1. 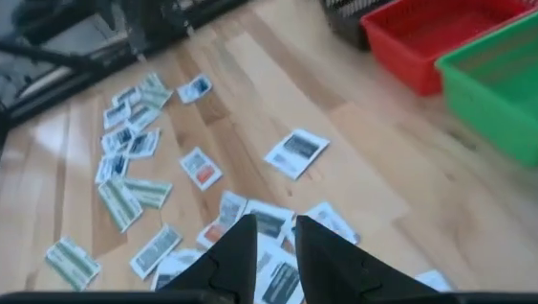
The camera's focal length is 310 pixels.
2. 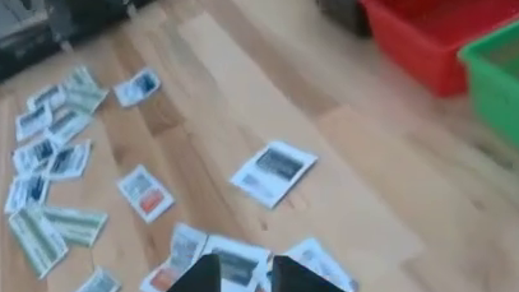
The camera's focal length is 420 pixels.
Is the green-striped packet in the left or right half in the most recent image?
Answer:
left
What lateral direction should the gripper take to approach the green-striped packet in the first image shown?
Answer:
left
